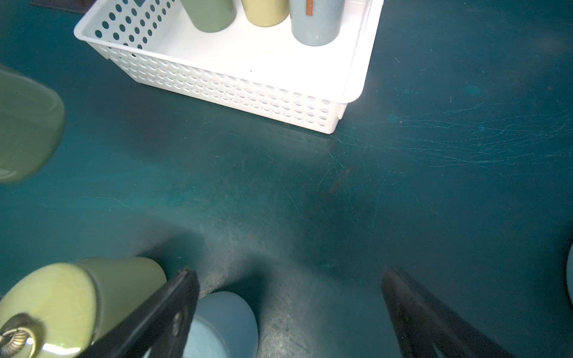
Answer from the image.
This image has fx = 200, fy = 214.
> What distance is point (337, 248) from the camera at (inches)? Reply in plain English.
In this image, the depth of point (337, 248) is roughly 9.0 in.
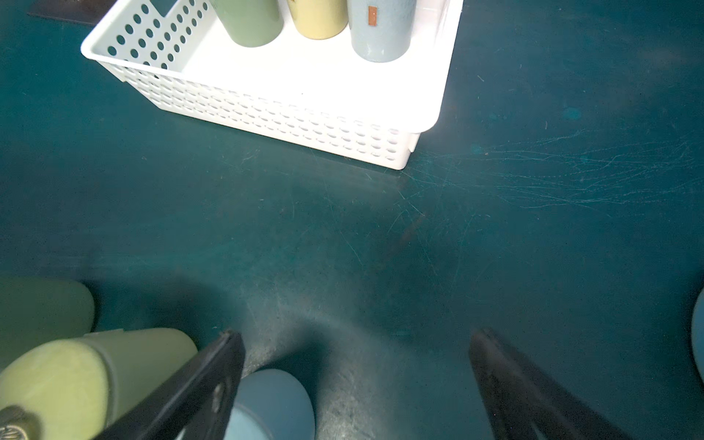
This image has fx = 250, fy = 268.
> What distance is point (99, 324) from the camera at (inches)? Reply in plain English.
In this image, the depth of point (99, 324) is roughly 9.2 in.
